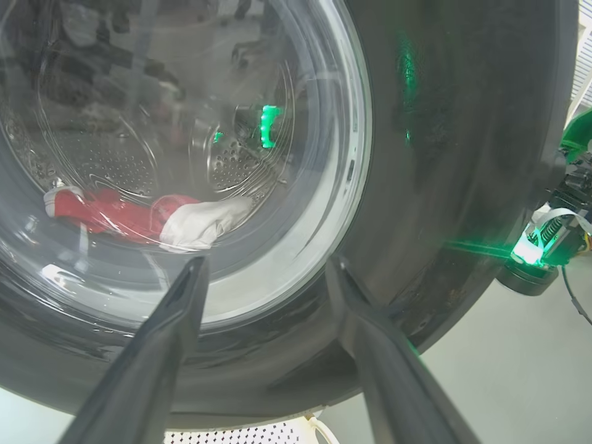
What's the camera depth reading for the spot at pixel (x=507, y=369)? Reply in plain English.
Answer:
0.790 metres, roughly.
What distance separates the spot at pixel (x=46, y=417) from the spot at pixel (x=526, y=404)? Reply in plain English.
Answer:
approx 0.910 metres
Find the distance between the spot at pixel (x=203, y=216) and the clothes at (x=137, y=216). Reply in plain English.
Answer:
Just about 0.075 metres.
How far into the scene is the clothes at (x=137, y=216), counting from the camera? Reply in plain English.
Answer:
Approximately 0.327 metres.
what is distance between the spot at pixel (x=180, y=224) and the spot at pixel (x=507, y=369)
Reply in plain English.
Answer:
It's about 0.878 metres.
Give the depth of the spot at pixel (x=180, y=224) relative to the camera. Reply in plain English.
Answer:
Its depth is about 0.342 metres.
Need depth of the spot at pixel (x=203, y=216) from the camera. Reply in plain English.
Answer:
It's roughly 0.351 metres from the lens.
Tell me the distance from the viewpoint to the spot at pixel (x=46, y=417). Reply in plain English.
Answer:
It's about 0.319 metres away.
